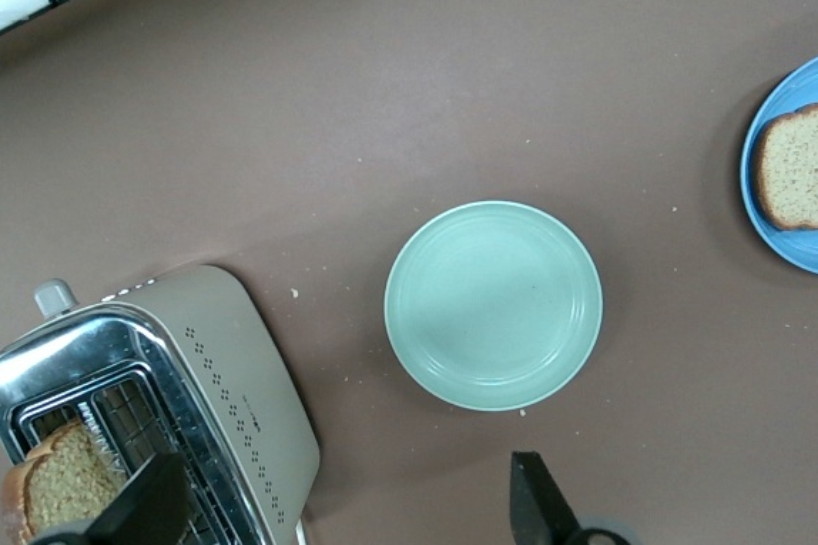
The toaster would vanish from the frame earliest under a pan in which direction, right or left?
=> right
Which direction, right or left, do you sweep the toaster to get it closer to the gripper, as the camera sees it?
=> right
